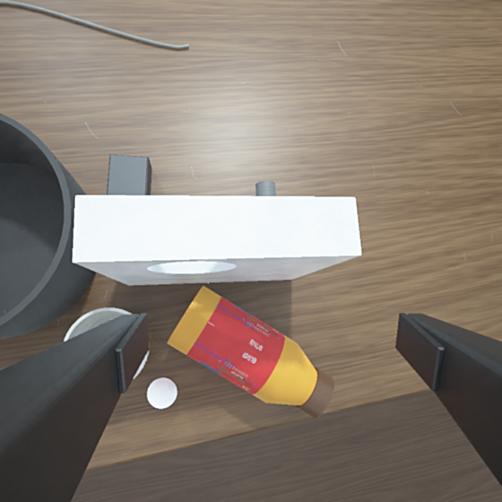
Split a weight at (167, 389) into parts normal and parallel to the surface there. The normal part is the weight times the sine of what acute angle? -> 90 deg
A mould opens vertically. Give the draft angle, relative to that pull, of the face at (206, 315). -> 73 deg
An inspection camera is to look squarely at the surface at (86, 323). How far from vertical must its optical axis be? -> 83 deg
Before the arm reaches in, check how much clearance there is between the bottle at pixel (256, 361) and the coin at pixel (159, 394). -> 2.7 centimetres
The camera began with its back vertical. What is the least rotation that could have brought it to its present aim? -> 76 deg
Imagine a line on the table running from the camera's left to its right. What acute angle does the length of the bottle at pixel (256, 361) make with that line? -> 31 deg
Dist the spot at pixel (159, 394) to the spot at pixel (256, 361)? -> 8.2 centimetres
